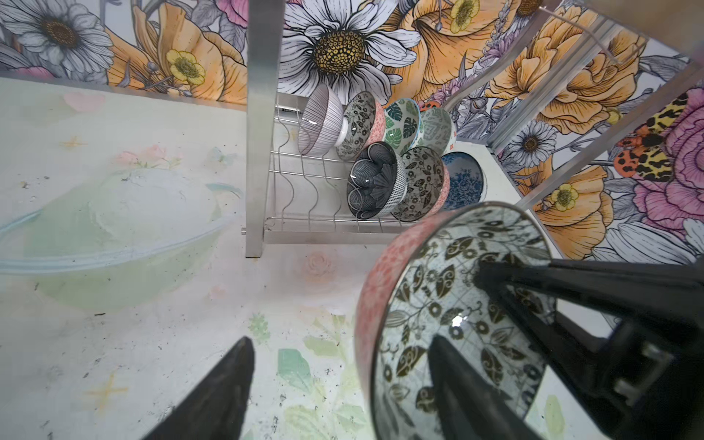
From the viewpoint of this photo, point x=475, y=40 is 53 cm away.
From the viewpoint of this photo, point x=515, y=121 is 73 cm away.
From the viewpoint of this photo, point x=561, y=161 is 64 cm away.
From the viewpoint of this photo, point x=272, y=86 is 17 cm away.
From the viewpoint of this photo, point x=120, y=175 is 35 cm away.
